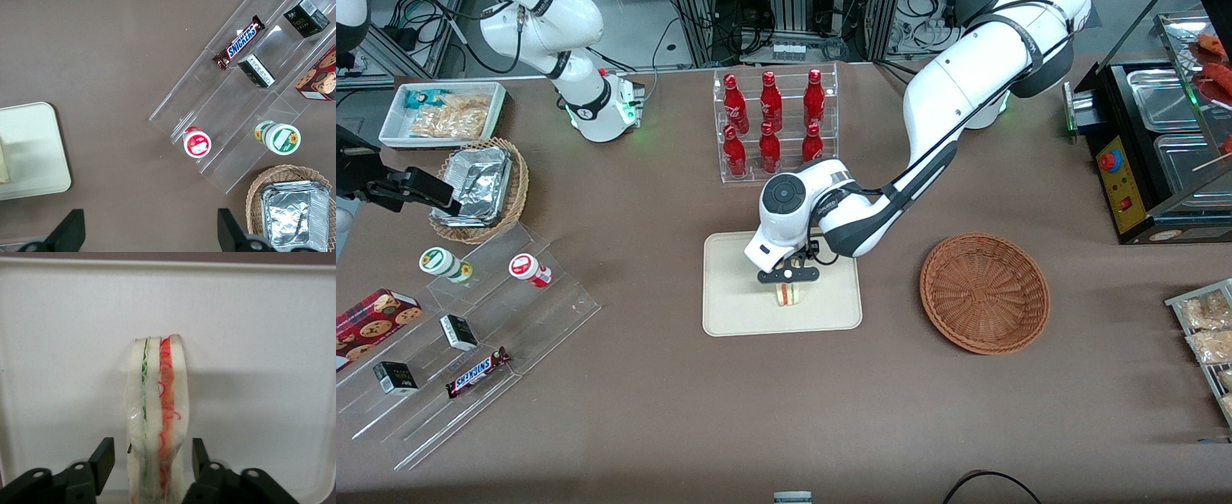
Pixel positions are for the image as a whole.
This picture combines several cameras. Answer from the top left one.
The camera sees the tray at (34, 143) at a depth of 63.3 cm.
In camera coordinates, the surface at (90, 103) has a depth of 61.3 cm.
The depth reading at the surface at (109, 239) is 67.9 cm.
